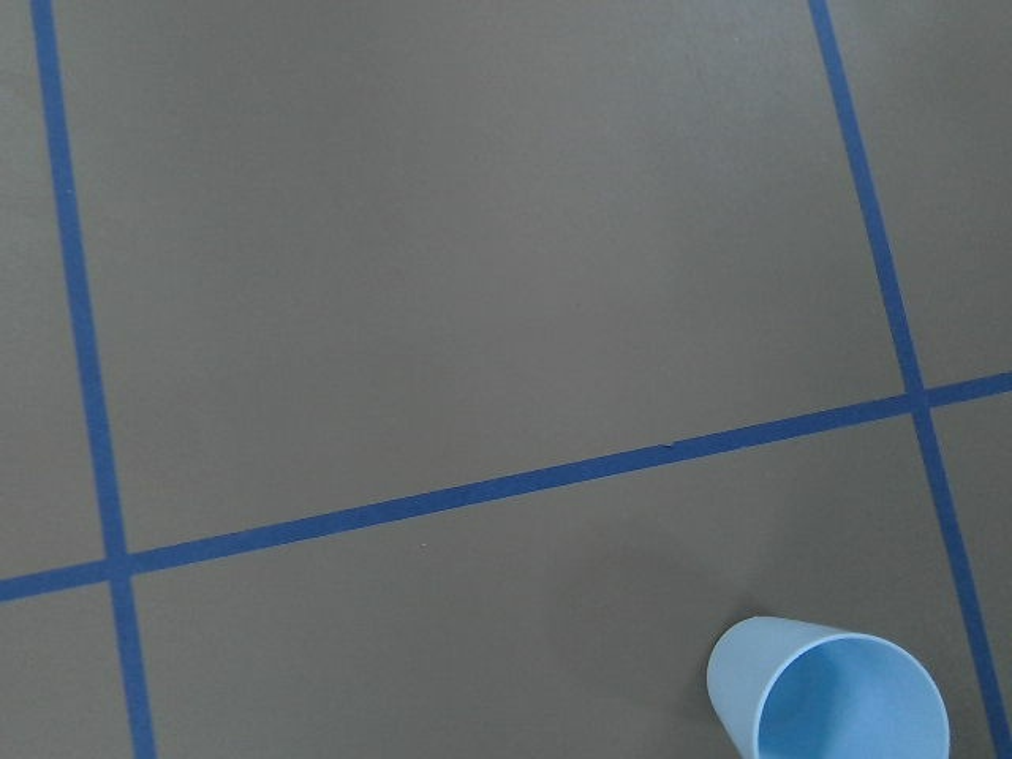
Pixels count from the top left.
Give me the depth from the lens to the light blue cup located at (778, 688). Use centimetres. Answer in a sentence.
The light blue cup located at (778, 688) lies at roughly 36.3 centimetres from the camera.
